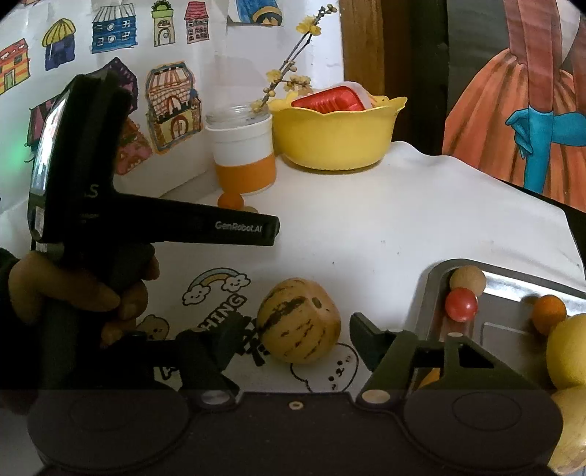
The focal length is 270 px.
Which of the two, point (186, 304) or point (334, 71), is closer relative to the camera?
point (186, 304)

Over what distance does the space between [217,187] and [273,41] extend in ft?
0.87

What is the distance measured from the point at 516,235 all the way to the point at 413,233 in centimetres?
14.0

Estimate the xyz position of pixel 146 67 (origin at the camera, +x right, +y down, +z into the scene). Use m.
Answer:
(-0.159, -0.197, 0.211)

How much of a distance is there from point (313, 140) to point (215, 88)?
0.15 meters

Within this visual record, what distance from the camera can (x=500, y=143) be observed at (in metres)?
0.50

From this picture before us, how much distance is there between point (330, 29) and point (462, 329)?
529mm

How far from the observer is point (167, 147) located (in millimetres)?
277

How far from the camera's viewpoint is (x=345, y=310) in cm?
19.3

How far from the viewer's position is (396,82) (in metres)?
0.46

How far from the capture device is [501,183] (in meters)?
0.34

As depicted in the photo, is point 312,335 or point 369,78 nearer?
point 312,335

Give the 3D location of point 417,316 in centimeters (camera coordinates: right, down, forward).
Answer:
(8.3, 4.4, 17.1)

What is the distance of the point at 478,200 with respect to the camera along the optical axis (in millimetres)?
302

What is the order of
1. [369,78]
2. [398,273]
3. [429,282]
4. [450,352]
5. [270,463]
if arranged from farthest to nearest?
[369,78], [398,273], [429,282], [450,352], [270,463]

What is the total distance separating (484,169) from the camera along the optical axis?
0.57m

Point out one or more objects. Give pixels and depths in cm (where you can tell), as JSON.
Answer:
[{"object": "red cherry tomato", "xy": [460, 304], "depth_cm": 16.3}, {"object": "tan ball-shaped fruit", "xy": [468, 278], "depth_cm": 17.5}, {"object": "shiny metal tray", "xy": [513, 289], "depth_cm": 17.5}, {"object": "striped yellowish melon-like fruit", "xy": [299, 320], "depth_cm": 13.6}, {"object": "small orange fruit", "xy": [548, 314]}]

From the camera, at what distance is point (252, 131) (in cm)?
28.9
